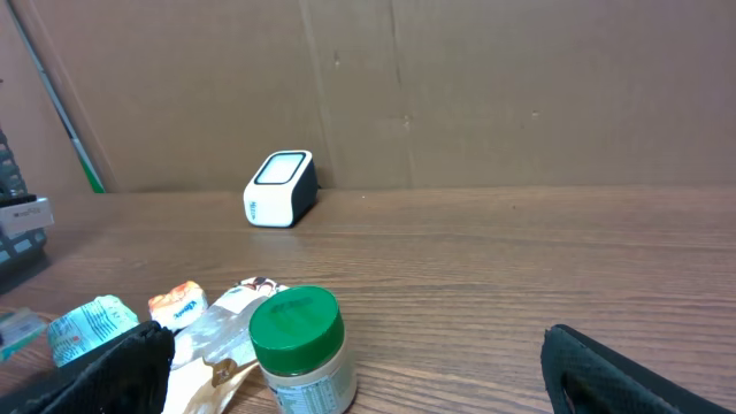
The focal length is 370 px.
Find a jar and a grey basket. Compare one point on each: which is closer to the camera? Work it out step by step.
Jar: at (297, 328), depth ≈ 25.5 cm
Grey basket: at (21, 246), depth ≈ 54.4 cm
Comparison: 25.5 < 54.4
Closer: jar
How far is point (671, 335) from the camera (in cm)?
29.8
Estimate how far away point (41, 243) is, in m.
0.573
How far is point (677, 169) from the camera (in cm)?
50.8
